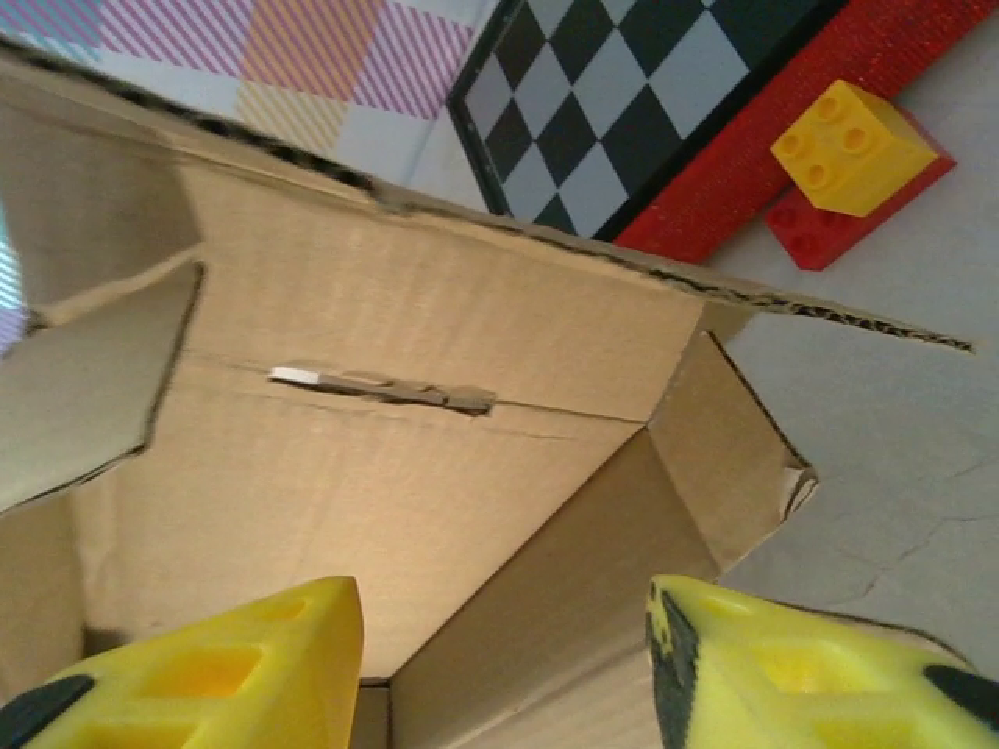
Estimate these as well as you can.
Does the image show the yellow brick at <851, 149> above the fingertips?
Yes.
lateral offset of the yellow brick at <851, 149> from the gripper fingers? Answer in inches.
4.8in to the right.
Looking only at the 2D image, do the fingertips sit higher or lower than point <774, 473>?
Lower.
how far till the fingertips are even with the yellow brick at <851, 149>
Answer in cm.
15.6cm.
